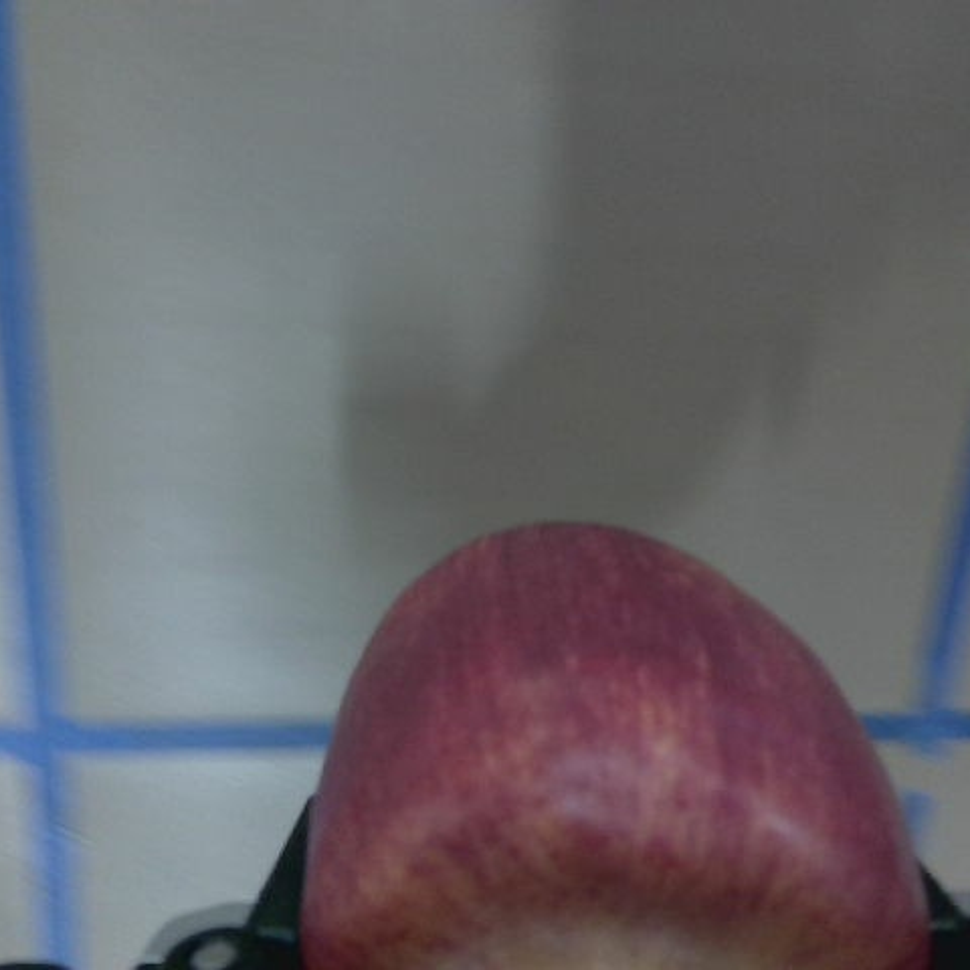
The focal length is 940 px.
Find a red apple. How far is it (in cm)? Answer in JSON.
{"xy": [593, 766], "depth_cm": 11.3}
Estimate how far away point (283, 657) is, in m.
0.252
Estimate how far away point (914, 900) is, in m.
0.109
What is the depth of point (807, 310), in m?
0.236
